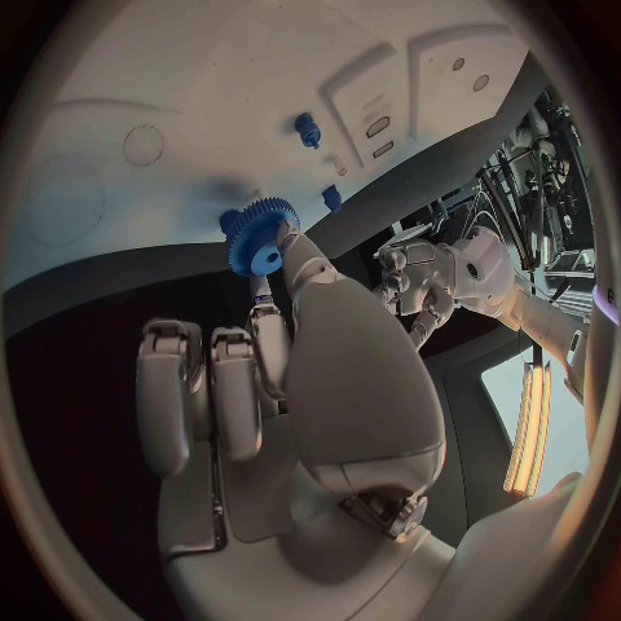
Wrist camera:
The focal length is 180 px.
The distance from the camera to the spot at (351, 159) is 15.4 cm.
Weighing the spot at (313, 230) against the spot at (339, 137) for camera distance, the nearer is the spot at (339, 137).
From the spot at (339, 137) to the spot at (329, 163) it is 3.0 cm.
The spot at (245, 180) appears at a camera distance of 12.3 cm.
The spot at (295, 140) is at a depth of 10.7 cm.
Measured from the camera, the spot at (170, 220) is 11.1 cm away.
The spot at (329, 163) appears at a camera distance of 14.9 cm.
